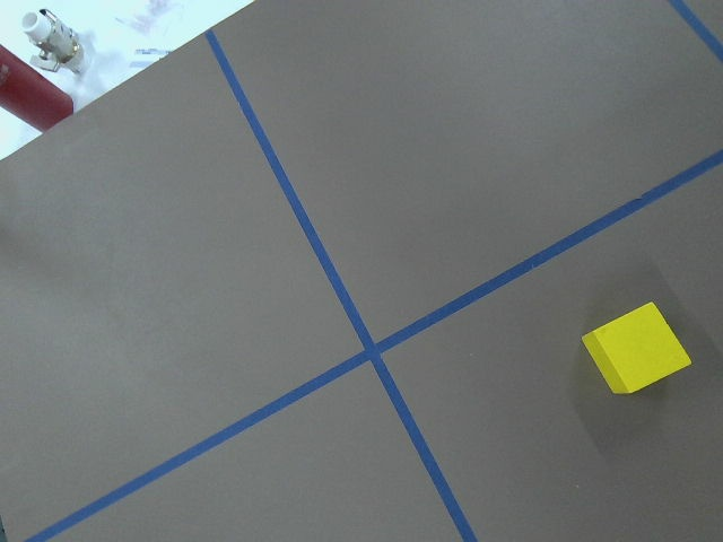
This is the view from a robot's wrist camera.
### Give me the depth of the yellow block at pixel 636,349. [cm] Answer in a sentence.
From where the picture was taken, the yellow block at pixel 636,349 is about 38.6 centimetres away.

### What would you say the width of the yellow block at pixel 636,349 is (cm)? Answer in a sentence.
For the yellow block at pixel 636,349, the width is 6.0 centimetres.

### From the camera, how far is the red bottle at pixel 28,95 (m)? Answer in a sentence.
The red bottle at pixel 28,95 has a depth from the camera of 0.657 metres.

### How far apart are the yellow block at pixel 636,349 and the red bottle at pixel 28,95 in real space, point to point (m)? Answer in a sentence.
Going straight from the yellow block at pixel 636,349 to the red bottle at pixel 28,95 covers 0.734 metres.

